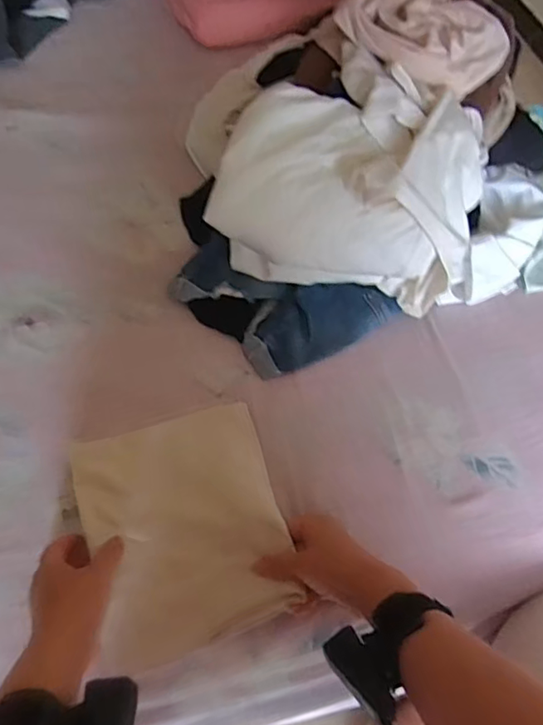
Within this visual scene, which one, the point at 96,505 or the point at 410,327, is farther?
the point at 410,327

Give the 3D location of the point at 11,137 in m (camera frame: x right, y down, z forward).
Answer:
(-0.394, -0.340, 0.853)

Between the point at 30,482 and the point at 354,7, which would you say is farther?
the point at 354,7

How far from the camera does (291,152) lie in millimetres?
580

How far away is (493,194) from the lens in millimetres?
773

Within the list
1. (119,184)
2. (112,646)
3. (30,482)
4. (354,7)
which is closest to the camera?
(112,646)

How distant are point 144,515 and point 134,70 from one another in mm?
738

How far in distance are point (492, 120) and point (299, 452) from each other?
19.91 inches

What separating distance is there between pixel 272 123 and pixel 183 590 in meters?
0.48

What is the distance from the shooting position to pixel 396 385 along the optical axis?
66.9 centimetres

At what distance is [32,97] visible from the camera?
89.9cm

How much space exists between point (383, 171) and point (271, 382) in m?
0.26

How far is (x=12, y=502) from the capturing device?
1.925 feet

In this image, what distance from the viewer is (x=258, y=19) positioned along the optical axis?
946mm

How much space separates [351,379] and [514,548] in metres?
0.25

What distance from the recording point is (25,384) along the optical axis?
2.124ft

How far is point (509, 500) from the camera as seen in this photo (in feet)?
2.03

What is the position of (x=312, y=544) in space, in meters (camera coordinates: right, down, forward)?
(0.040, 0.178, 0.554)

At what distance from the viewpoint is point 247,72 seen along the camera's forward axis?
2.816ft

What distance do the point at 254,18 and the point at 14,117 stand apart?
1.393 feet

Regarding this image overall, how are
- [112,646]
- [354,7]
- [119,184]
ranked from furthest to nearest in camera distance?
1. [119,184]
2. [354,7]
3. [112,646]

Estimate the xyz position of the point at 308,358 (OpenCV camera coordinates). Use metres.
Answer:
(0.044, -0.004, 0.671)

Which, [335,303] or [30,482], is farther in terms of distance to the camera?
[335,303]
